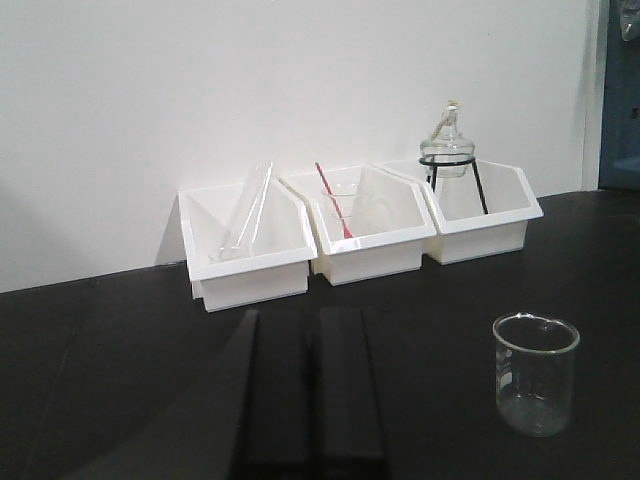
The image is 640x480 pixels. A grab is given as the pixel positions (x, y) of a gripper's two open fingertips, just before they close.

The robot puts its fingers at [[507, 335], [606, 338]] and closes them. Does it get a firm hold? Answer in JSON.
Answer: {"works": false, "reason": "slips"}

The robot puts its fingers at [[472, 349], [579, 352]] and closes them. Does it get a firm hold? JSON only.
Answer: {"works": true}

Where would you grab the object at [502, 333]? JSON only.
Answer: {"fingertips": [[476, 356], [594, 374]]}

